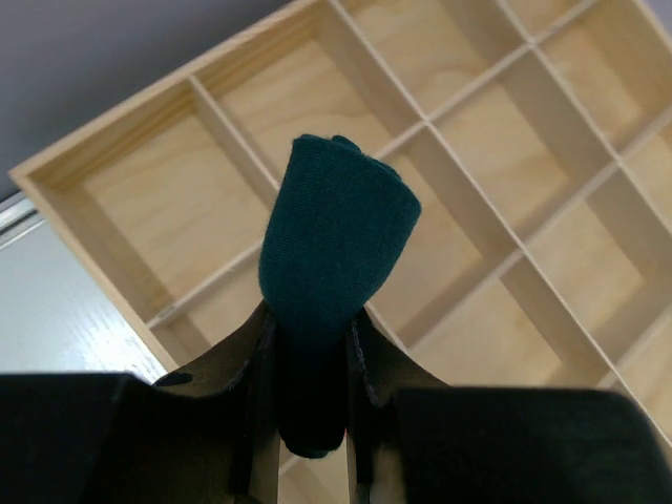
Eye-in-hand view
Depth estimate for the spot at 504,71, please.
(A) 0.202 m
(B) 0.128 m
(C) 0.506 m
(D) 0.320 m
D
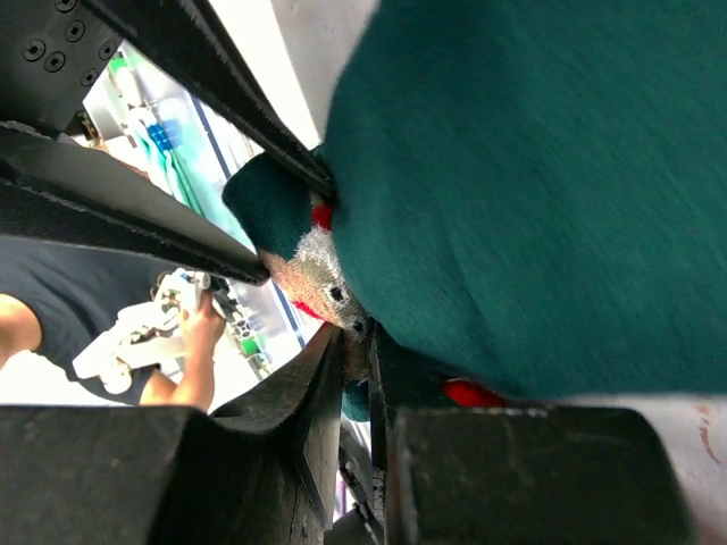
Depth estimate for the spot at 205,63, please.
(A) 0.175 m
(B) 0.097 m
B
